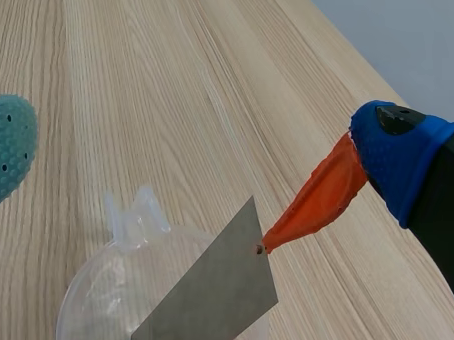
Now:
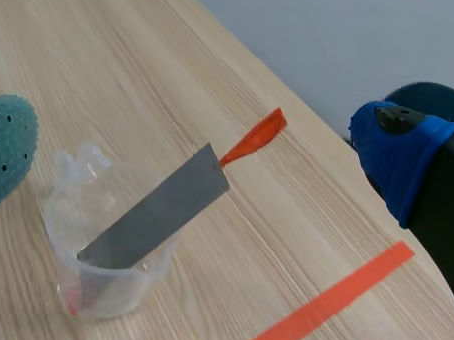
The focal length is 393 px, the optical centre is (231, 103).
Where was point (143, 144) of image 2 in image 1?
[225, 176]
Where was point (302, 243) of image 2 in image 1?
out of view
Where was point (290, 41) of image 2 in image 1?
[412, 51]
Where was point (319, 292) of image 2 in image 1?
out of view
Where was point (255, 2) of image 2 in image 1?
[374, 3]
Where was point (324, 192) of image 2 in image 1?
out of view
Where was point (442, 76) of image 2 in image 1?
out of view
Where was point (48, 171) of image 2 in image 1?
[106, 201]
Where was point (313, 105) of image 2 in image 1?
hidden
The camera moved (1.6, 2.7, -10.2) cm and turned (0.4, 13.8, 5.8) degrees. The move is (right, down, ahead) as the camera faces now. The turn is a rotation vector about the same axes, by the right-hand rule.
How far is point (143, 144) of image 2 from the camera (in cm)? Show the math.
Same point in image 1: (225, 176)
Lens distortion: small
With the camera's turn undone = (225, 176) rotated by (-0.4, -13.8, -5.8) degrees = (136, 186)
Parallax in y = 186 - 144 = 42 px
Pixels from centre = 186 - 103 = 83 px
Depth = (focal length * move down - pixels from centre * move ahead) / parallax = (393 * 2.7 - 83 * (-10.2)) / 42 = (1061.1 - (-846.6)) / 42 = 1907.7 / 42 = 45.4 cm
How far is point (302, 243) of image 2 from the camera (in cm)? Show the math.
Same point in image 1: out of view, so can't triangulate
Depth ≈ 40.3 cm
